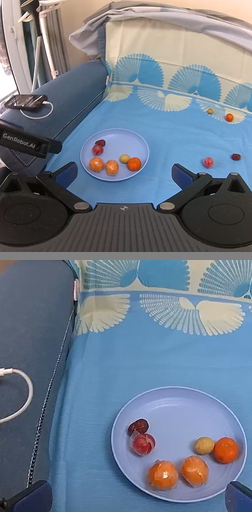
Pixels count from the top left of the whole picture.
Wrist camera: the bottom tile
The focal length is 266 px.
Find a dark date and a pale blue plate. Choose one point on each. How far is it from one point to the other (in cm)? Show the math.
Dark date: pixel (137, 426), depth ≈ 39.6 cm
Pale blue plate: pixel (176, 409), depth ≈ 43.3 cm
Offset across the image ≈ 7.0 cm
Depth offset = 43.3 − 39.6 = 3.7 cm
Straight-line distance = √(offset across the image² + depth offset²) = √(7.0² + 3.7²) = 7.9 cm
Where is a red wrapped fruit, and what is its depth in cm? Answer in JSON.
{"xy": [143, 444], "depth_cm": 36.9}
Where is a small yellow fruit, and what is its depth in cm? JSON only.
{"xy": [203, 445], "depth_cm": 37.6}
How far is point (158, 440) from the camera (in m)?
0.399
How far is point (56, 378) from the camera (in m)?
0.453
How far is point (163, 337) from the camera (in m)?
0.572
